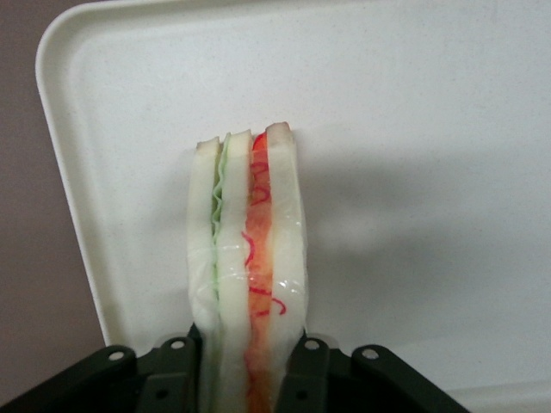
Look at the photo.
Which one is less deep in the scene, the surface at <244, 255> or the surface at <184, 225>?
The surface at <244, 255>.

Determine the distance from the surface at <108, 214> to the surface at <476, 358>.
25 cm.

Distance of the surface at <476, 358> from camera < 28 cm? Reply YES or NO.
YES.

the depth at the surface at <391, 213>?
19 cm.

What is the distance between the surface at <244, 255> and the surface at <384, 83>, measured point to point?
12 cm.

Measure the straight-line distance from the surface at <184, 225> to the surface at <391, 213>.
12 cm.

